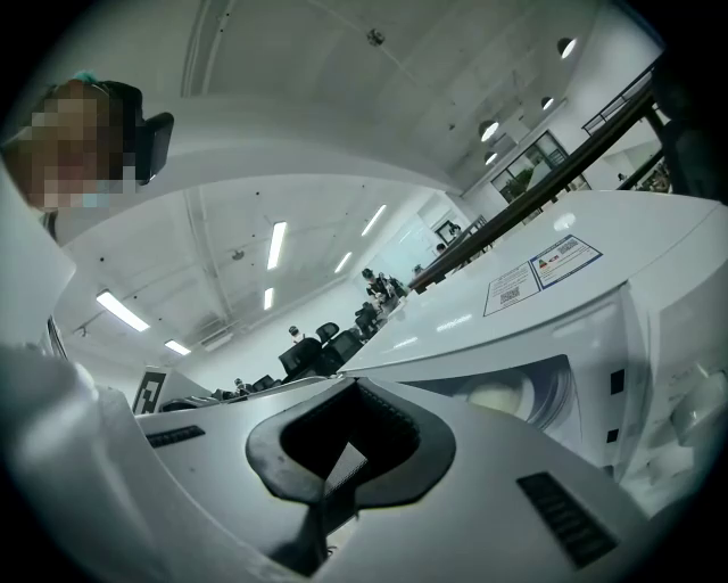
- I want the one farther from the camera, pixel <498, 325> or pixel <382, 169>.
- Pixel <382, 169>
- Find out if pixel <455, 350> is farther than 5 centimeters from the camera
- Yep
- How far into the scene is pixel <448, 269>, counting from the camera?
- 83.7 centimeters
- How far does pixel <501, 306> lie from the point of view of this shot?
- 11.3 centimeters
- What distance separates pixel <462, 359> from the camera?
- 11.6 centimeters
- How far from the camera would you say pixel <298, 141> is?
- 97.5 centimeters
